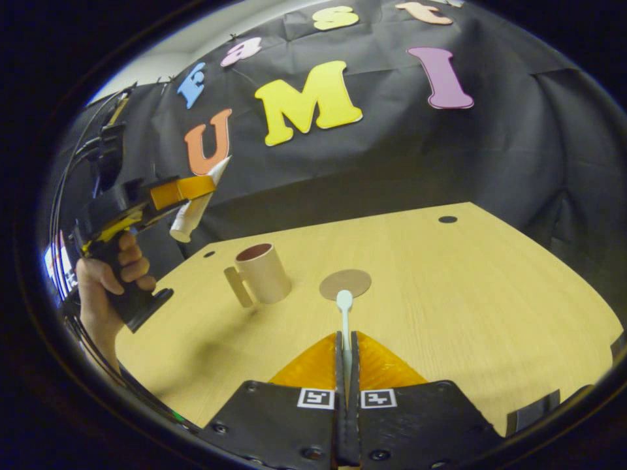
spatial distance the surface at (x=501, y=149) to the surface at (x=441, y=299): 0.61 m
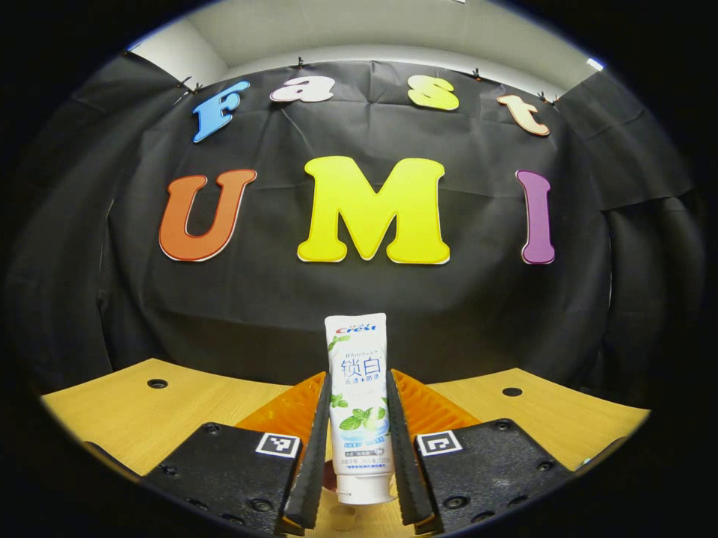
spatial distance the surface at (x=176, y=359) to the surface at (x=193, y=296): 0.21 m
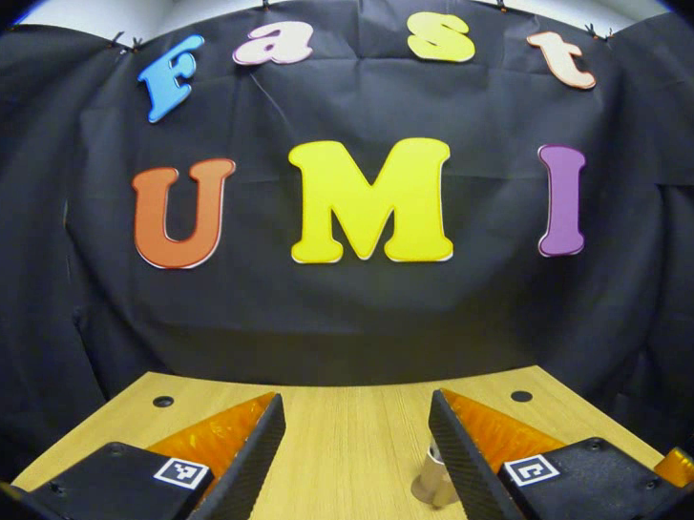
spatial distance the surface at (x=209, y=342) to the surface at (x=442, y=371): 0.43 m
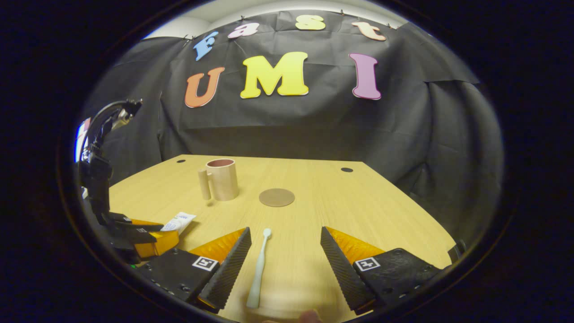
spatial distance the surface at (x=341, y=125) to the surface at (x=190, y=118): 0.90 m
